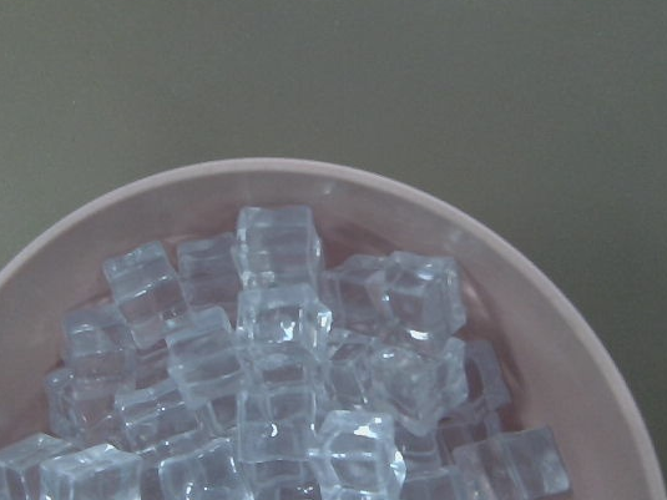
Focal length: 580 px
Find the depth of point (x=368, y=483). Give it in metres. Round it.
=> ~0.18 metres
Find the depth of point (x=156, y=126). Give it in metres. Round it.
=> ~0.26 metres
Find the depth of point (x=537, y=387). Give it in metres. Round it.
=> ~0.18 metres
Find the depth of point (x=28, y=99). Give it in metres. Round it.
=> ~0.27 metres
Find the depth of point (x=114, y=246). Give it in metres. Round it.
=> ~0.18 metres
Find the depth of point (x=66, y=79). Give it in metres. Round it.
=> ~0.27 metres
